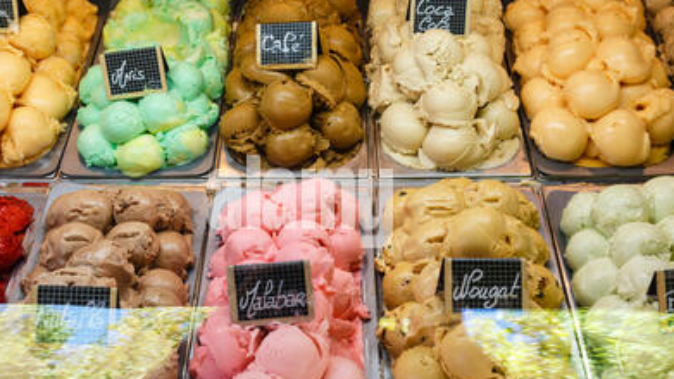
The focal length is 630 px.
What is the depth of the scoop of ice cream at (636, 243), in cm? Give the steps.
Edges: (609, 250), (668, 238)
Actual size ≈ 5.3 cm
Apparent size = sqrt((668 - 609)^2 + (250 - 238)^2) = 60 px
Distance = focal length * actual size / apparent size = 630 * 5.3 / 60 = 55.6 cm
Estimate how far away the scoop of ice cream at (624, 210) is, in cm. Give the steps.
Edges: (591, 211), (649, 211)
Actual size ≈ 5.5 cm
Apparent size = 649 - 591 = 58 px
Distance = focal length * actual size / apparent size = 630 * 5.5 / 58 = 59.7 cm
